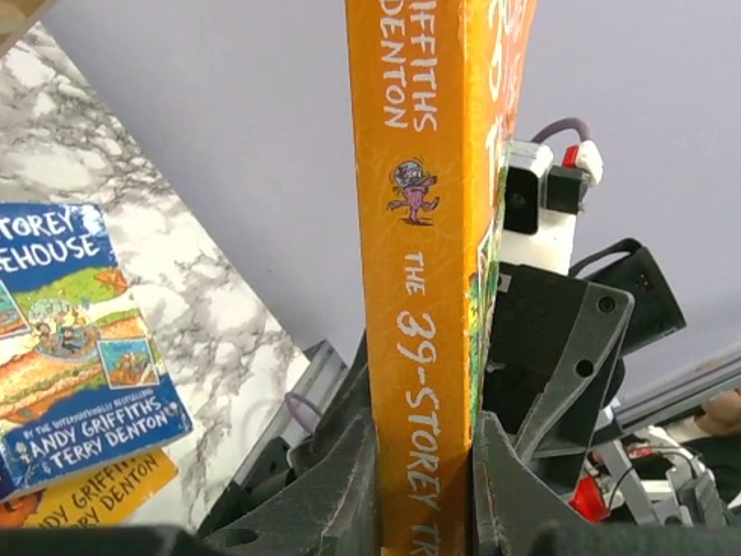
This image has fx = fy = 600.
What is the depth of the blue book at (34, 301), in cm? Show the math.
Physical size ~ 19.6 cm
Opposite edges: (1, 203), (92, 467)
Size in the image = sqrt((92 - 1)**2 + (467 - 203)**2) = 279 px
Distance = focal length * physical size / size in the image = 600 * 19.6 / 279 = 42.2 cm
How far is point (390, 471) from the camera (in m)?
0.121
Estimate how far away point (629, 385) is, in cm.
83.2
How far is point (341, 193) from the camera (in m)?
0.746
